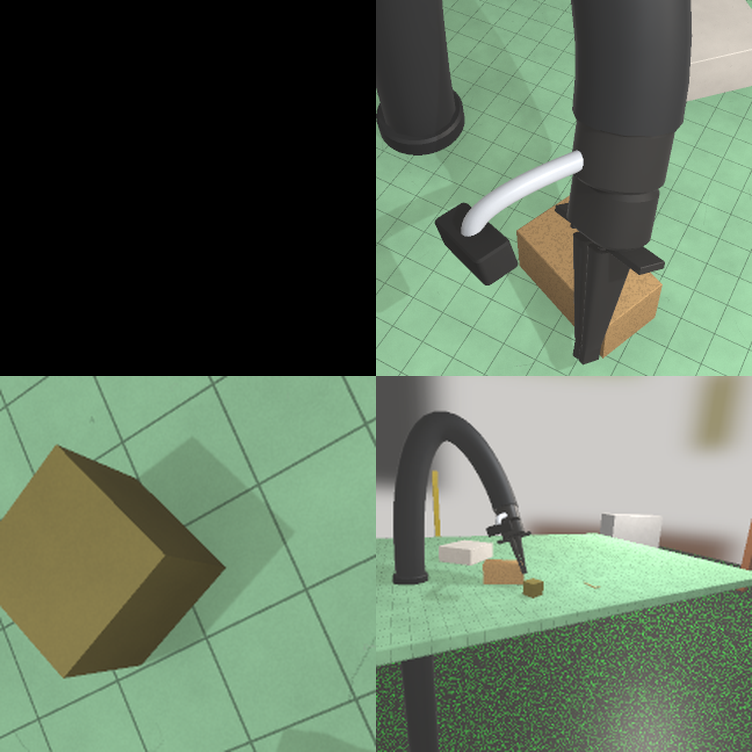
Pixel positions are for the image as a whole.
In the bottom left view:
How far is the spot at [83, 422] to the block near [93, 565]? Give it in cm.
6.6 centimetres
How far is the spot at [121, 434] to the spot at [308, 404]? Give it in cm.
5.5 centimetres
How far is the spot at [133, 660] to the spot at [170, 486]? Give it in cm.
5.0 centimetres
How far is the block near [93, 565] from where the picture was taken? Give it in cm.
14.1 centimetres
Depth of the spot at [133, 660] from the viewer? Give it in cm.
16.9 centimetres
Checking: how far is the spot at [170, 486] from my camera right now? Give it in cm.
17.7 centimetres
